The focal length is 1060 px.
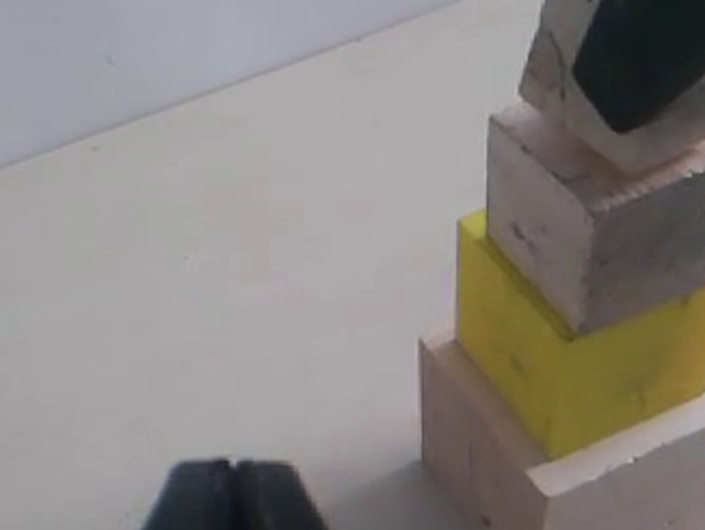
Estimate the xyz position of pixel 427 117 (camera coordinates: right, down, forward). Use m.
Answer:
(0.042, -0.084, 0.616)

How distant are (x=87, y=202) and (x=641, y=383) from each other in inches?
13.28

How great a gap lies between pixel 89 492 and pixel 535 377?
0.680ft

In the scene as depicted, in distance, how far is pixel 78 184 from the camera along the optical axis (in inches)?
23.25

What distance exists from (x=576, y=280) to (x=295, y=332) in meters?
0.222

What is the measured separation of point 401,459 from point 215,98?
0.923 ft

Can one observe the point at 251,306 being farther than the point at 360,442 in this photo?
Yes

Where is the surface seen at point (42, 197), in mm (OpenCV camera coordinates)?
(-175, -38, 585)

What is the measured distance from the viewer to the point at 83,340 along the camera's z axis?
1.664ft

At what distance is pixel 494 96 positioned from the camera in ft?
2.059

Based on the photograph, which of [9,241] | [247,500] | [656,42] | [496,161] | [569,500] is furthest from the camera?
[9,241]

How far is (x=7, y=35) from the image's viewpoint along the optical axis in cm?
55.6

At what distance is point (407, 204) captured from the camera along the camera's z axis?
1.858ft

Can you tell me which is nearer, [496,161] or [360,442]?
[496,161]

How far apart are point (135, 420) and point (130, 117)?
225 mm

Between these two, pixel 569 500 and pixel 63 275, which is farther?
pixel 63 275

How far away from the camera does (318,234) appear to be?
55.4 centimetres

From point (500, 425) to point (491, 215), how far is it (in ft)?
0.252

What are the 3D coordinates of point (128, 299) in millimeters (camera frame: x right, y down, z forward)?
(-112, 17, 526)

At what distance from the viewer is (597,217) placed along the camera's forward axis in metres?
0.285

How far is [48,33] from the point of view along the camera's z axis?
1.861ft

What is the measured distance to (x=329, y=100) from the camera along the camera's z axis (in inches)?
24.91

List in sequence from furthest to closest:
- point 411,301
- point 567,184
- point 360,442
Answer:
point 411,301 → point 360,442 → point 567,184
